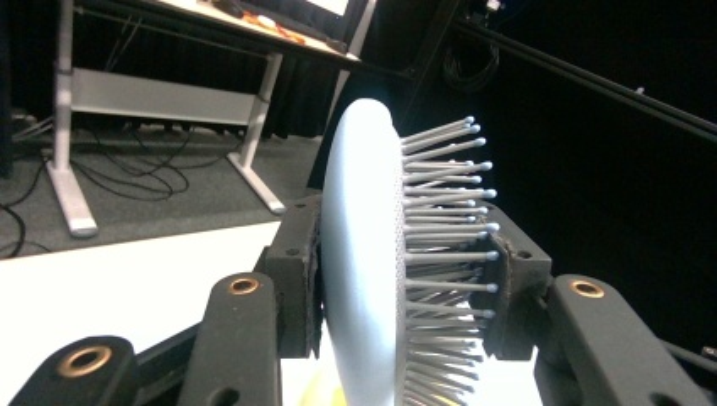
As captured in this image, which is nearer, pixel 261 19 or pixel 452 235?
pixel 452 235

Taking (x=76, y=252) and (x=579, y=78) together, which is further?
(x=579, y=78)

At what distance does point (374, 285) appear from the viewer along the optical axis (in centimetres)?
7.6

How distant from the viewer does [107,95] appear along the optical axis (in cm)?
129.0

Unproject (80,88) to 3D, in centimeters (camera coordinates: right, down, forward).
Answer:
(-93.7, -38.6, 122.6)

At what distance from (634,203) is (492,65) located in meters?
0.638

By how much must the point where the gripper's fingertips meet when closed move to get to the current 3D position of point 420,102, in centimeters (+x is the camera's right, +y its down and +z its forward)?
(23.2, -40.3, 132.4)

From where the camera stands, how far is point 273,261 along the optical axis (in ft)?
0.258

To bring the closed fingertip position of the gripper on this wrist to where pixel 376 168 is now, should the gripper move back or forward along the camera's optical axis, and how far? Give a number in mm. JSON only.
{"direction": "back", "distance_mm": 29}

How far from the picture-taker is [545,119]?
1.199m

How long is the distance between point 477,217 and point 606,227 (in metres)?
1.252

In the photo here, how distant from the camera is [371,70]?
1282mm

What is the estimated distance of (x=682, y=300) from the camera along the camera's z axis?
1.011 m

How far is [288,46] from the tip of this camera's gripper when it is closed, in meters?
1.043

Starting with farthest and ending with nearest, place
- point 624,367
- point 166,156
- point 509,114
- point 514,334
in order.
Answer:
point 166,156
point 509,114
point 514,334
point 624,367

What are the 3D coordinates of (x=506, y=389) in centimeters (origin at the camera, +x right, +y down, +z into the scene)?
(14.6, 18.4, 36.0)

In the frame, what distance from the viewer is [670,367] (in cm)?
5.3

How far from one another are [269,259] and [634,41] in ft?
4.319

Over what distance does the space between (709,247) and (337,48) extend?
128.0 cm

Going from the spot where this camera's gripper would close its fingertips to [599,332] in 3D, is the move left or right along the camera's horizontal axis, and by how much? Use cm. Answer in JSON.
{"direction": "right", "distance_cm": 3.0}

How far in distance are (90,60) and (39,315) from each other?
1385 millimetres

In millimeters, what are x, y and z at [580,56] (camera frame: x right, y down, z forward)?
(678, -447, 1110)

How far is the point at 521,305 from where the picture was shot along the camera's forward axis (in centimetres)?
8.1

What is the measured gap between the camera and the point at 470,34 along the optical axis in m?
1.307

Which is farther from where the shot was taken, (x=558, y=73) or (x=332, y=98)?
(x=332, y=98)

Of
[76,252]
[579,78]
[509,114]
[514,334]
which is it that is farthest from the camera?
[509,114]

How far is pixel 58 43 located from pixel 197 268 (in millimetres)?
1162
